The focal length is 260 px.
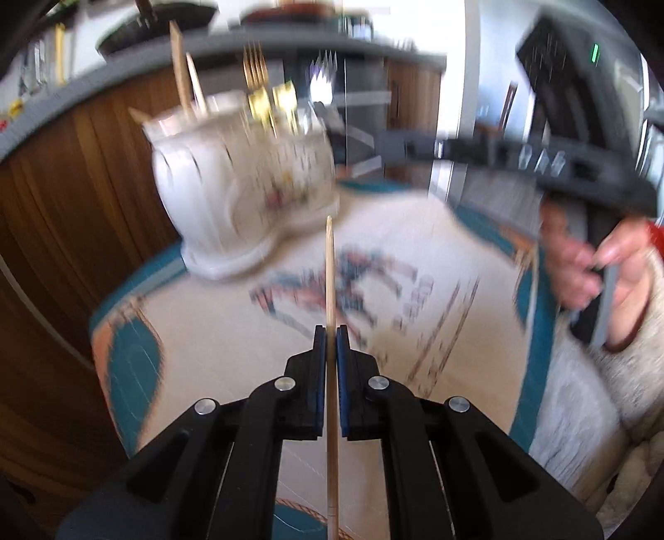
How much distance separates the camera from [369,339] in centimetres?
17.9

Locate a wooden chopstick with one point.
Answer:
[330,270]

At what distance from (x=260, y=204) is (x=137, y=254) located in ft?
1.21

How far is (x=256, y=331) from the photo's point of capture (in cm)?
18.8

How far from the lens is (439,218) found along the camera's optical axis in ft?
0.95

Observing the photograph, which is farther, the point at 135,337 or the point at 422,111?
the point at 422,111

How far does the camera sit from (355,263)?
0.781 ft

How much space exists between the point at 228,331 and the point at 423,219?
24.4 centimetres

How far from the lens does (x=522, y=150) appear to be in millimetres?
70

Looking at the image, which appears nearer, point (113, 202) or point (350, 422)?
point (350, 422)

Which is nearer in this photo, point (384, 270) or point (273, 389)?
point (273, 389)

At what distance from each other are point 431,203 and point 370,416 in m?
0.31

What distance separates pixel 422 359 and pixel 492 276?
12.4 cm

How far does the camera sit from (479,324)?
0.18 m

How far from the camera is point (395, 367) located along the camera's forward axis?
0.16m

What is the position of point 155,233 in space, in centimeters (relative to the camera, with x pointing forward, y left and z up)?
(40.7, 33.2, 7.5)

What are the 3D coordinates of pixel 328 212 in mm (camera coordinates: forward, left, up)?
(267, 0, 64)

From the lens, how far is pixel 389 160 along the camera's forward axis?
0.14 m
